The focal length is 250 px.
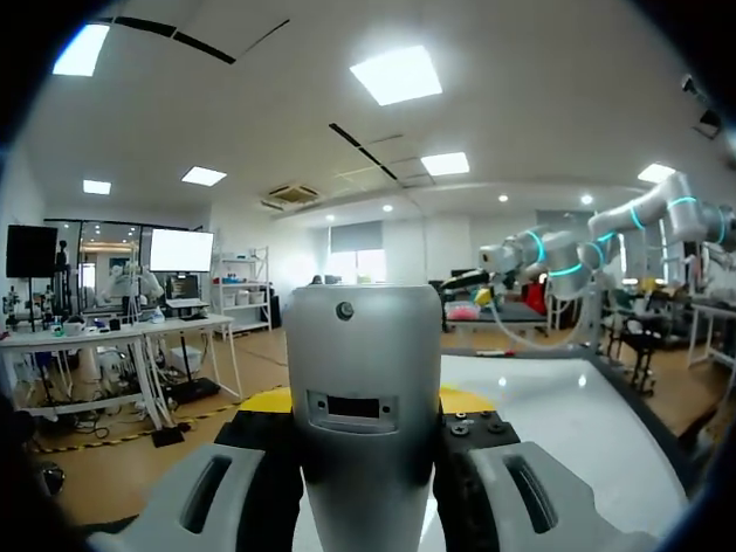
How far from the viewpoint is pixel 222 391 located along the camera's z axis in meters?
1.85

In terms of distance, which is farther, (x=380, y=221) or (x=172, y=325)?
(x=380, y=221)

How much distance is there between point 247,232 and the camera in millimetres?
4672

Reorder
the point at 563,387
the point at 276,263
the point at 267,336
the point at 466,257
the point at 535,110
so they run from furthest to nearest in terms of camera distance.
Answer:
the point at 276,263, the point at 466,257, the point at 267,336, the point at 535,110, the point at 563,387

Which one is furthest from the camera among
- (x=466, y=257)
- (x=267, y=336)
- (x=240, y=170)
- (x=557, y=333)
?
(x=466, y=257)

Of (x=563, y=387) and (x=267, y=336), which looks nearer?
(x=563, y=387)

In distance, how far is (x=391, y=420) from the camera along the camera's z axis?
2.66 inches

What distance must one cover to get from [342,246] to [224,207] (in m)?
2.81

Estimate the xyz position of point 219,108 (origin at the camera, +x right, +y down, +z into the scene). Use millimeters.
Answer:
(-1405, -1598, 1620)

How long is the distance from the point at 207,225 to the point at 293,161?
243.7 centimetres

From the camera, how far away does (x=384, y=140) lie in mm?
2612

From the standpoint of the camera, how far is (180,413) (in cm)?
130.0

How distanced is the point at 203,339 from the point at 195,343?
0.32 meters

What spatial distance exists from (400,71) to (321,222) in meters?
4.52

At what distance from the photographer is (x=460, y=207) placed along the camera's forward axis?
182.60 inches

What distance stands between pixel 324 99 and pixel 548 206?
455.8cm

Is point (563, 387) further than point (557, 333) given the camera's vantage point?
No

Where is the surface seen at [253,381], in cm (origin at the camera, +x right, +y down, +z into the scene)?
(-118.6, 108.1, 219.1)

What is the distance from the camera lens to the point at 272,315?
193.10 inches

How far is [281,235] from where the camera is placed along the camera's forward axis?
535.7cm

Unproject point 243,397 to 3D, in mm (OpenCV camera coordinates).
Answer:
(-1113, 1071, 1821)

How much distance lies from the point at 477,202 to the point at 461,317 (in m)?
3.54

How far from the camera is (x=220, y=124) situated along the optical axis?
187.5 centimetres
